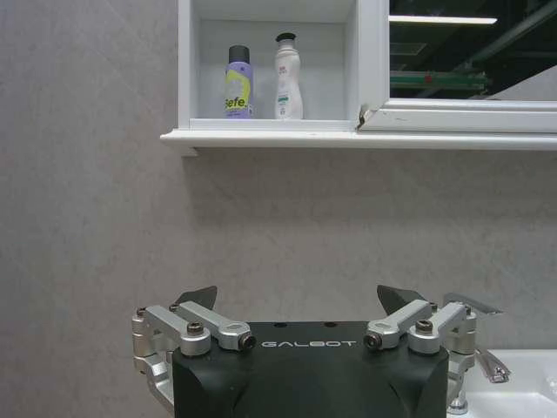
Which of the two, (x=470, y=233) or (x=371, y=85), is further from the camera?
(x=470, y=233)

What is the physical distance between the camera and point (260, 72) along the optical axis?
626 millimetres

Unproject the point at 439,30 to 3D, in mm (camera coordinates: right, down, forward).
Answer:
(268, -307, 562)

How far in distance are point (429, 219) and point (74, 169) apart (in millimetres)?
663

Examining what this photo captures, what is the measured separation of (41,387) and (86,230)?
11.82 inches

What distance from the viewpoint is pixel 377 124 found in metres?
0.518

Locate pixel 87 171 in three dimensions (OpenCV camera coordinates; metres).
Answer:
(-0.349, -0.078, 0.616)

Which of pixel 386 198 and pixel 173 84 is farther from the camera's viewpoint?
pixel 386 198

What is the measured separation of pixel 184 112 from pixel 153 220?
223mm

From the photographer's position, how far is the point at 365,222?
635 mm

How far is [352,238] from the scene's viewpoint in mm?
635

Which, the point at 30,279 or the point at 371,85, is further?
the point at 30,279

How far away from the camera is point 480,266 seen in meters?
0.646

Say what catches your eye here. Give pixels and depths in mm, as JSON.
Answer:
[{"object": "white bottle", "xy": [287, 65], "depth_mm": 547}, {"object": "purple bottle", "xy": [237, 83], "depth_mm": 535}]

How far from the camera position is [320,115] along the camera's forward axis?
0.577m

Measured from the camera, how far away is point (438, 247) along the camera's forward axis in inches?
25.28

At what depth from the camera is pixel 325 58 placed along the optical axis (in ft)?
2.066

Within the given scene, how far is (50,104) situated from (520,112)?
0.800 m
